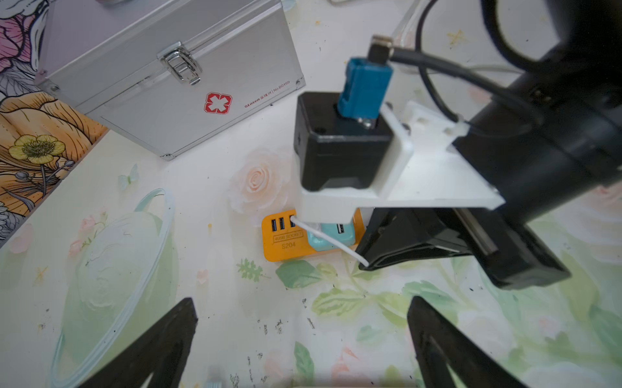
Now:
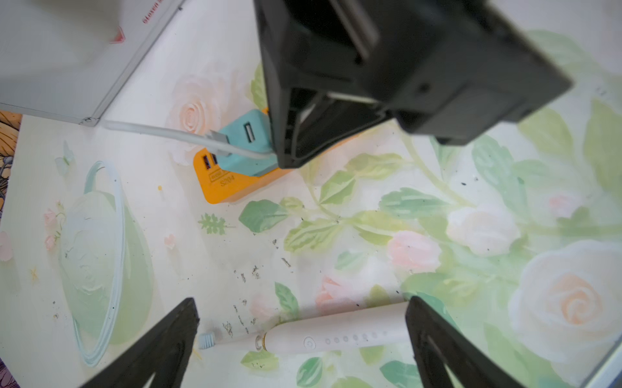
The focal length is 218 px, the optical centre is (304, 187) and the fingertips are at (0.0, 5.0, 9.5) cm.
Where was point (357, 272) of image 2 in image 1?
[375, 348]
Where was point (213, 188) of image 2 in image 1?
[274, 247]
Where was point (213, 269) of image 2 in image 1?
[238, 314]
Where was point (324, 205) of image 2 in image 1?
[355, 278]
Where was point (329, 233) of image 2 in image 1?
[355, 305]
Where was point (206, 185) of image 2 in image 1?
[269, 244]
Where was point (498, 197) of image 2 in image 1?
[498, 307]
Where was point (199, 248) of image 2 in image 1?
[230, 289]
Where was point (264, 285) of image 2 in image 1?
[284, 342]
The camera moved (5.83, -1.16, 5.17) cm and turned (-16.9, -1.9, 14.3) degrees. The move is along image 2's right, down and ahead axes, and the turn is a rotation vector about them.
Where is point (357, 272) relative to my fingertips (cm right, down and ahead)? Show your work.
Match in image 1: (375, 348)
Lens distortion: small
Corrected for the turn = (375, 348) rotated by (16.9, 1.9, -14.3) degrees = (398, 247)
Shift in x = 398 - 357 = 41 px
Pixels from centre = 398 - 304 = 94 px
Depth = (focal length * move right - pixels from centre * move ahead) / shift = (218 * 5.83 - 94 * 5.17) / 41 = (1270.94 - 485.98) / 41 = 784.96 / 41 = 19.1 cm
Right of the camera ~ 4.6 cm
Down from the camera ~ 7.0 cm
From the fingertips = (right, down, depth) - fingertips = (4.6, 7.0, 19.1) - (0.0, 5.0, 9.5) = (4.6, 2.0, 9.6) cm
Would closing now pinch that exact spot? no
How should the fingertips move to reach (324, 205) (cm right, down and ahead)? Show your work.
Match in image 1: (355, 278)
Lens distortion: small
Corrected for the turn = (355, 278) rotated by (16.9, 1.9, -14.3) degrees = (371, 195)
Shift in x = 371 - 324 = 47 px
Pixels from centre = 371 - 304 = 67 px
Depth = (focal length * move right - pixels from centre * move ahead) / shift = (218 * 5.83 - 67 * 5.17) / 47 = (1270.94 - 346.39) / 47 = 924.55 / 47 = 19.7 cm
Right of the camera = (x - centre x) * depth / focal length = (324 - 304) * 19.7 / 218 = 1.8 cm
Down from the camera = (y - centre y) * depth / focal length = (205 - 187) * 19.7 / 218 = 1.6 cm
From the fingertips = (right, down, depth) - fingertips = (1.8, 1.6, 19.7) - (0.0, 5.0, 9.5) = (1.8, -3.4, 10.2) cm
Would closing now pinch that exact spot? no
